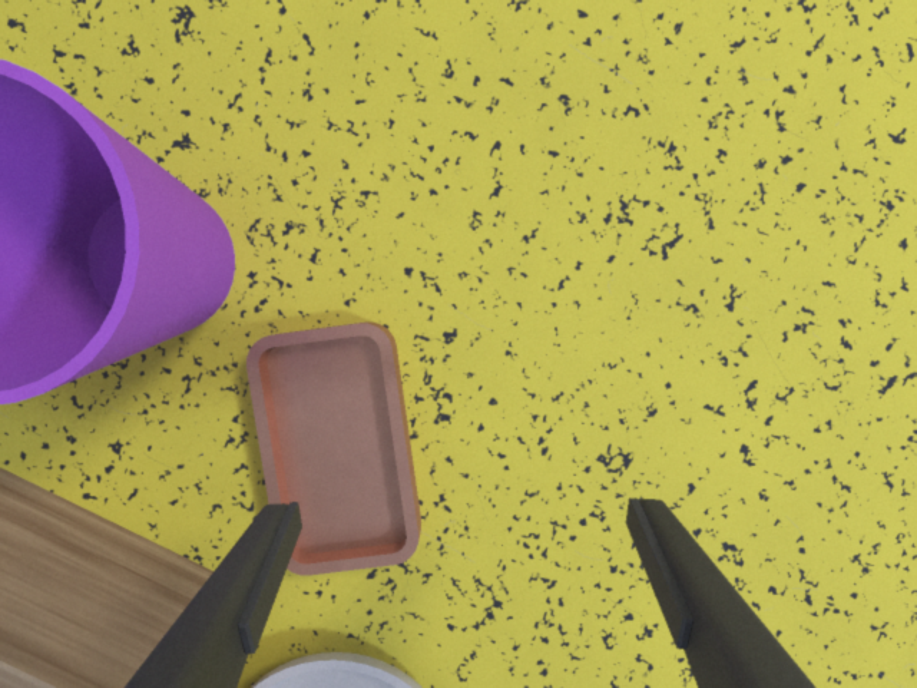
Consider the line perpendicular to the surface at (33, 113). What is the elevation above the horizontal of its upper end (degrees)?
approx. 9°
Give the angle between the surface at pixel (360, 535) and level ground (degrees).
approx. 0°
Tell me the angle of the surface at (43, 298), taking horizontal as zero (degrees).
approx. 81°
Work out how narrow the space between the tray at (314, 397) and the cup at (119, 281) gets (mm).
approx. 19 mm
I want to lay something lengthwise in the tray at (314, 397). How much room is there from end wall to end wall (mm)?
approx. 77 mm
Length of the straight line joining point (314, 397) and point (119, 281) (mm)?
approx. 80 mm
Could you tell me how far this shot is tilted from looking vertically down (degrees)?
approx. 5°
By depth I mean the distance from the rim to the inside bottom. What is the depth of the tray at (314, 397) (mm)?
approx. 8 mm
